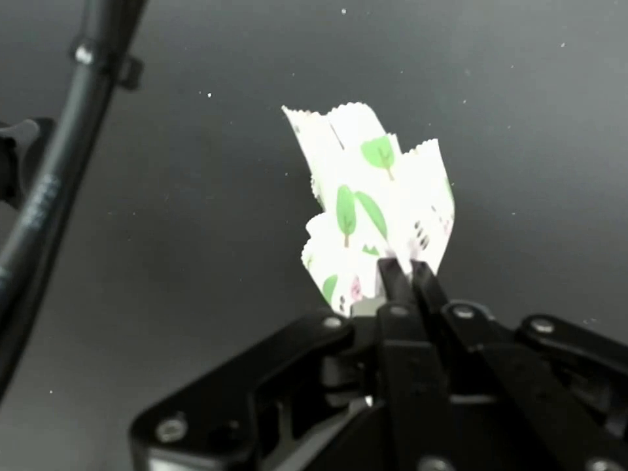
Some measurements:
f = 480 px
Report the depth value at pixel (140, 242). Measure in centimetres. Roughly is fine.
about 37 centimetres
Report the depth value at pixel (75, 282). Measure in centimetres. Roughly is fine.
about 38 centimetres
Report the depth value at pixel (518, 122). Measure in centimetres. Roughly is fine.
about 33 centimetres
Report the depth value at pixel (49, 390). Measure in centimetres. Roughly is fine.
about 42 centimetres
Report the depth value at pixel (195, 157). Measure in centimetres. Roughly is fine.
about 35 centimetres
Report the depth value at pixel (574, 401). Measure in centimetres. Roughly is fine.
about 9 centimetres
